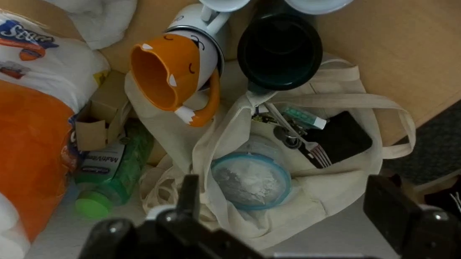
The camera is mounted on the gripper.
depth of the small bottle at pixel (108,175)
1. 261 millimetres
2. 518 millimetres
2
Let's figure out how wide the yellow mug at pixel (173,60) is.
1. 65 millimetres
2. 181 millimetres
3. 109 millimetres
3
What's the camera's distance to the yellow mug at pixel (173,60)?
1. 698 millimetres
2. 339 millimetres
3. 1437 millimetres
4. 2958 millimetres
2
